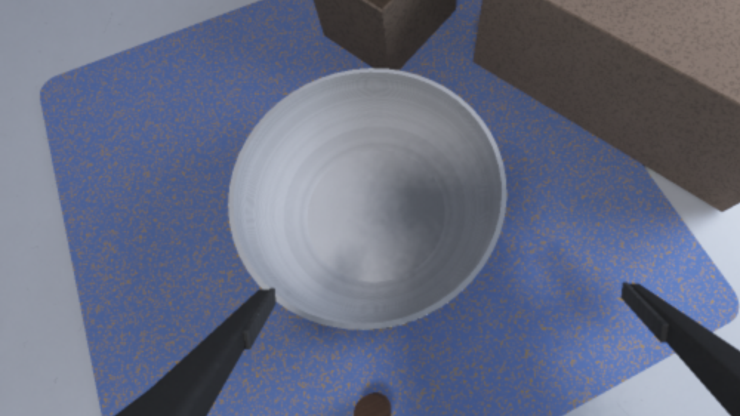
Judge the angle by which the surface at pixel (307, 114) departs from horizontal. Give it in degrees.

69 degrees

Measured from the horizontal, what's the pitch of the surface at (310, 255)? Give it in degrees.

38 degrees

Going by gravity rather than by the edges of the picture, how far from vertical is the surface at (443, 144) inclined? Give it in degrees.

40 degrees

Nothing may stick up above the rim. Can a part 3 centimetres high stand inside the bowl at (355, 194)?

Yes

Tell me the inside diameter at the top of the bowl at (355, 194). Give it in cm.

15 centimetres

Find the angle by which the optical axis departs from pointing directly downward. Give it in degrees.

20 degrees

